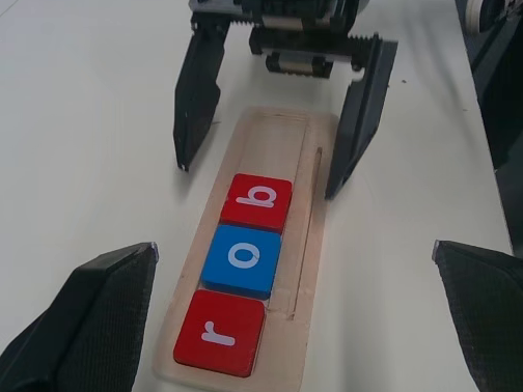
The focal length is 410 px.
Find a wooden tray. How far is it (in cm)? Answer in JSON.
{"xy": [276, 143], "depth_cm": 23.4}
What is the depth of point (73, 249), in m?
0.200
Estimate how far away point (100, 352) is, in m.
0.071
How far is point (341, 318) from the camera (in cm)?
17.4
